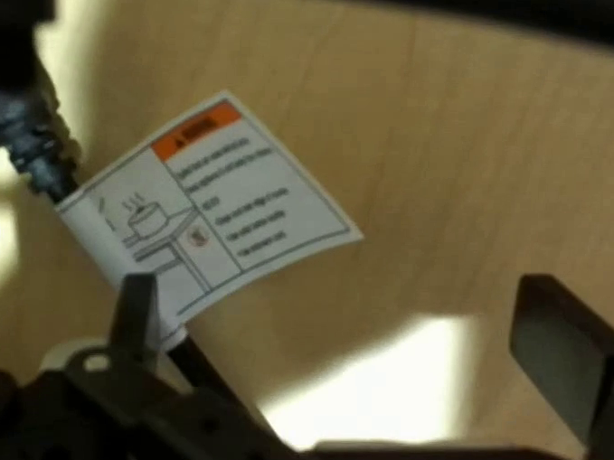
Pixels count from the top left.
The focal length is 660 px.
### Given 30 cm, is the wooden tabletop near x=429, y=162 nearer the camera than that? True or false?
True

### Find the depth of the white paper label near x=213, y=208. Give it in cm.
Roughly 15.6 cm from the viewpoint.

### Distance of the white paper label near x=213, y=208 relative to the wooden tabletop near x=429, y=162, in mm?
Looks like 57 mm.

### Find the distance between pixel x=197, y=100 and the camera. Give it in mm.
Somewhere near 164 mm.

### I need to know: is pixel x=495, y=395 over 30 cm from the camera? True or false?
False

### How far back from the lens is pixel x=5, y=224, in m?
That's 0.166 m.

